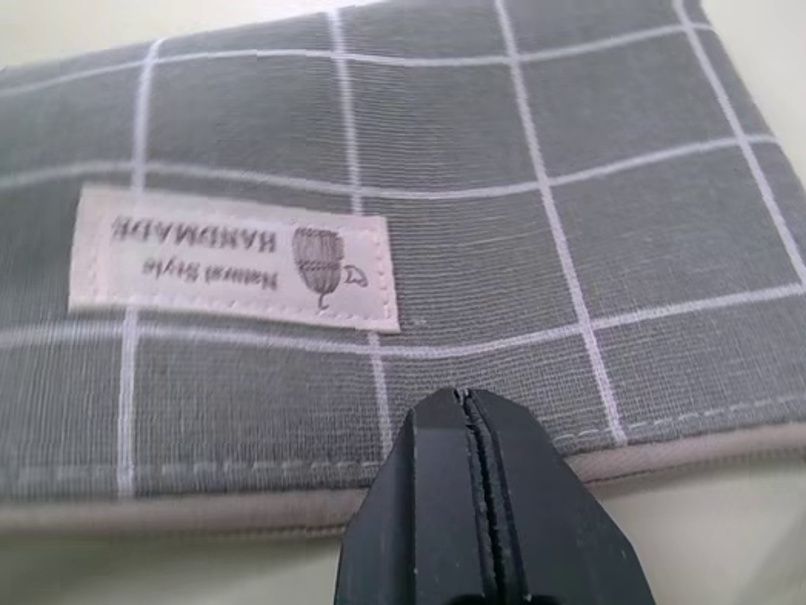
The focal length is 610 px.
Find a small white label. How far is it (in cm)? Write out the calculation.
Location: (228, 257)
Edge pixels: (73, 246), (393, 271)
Span in the image = sqrt((393 - 73)^2 + (271 - 246)^2) = 321 px
Real span ≈ 5.3 cm
Distance from the camera = focal length * real span / span in the image = 610 * 5.3 / 321 = 10.1 cm
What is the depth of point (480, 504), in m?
0.068
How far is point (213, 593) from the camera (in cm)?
8.9
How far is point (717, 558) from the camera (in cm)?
9.5
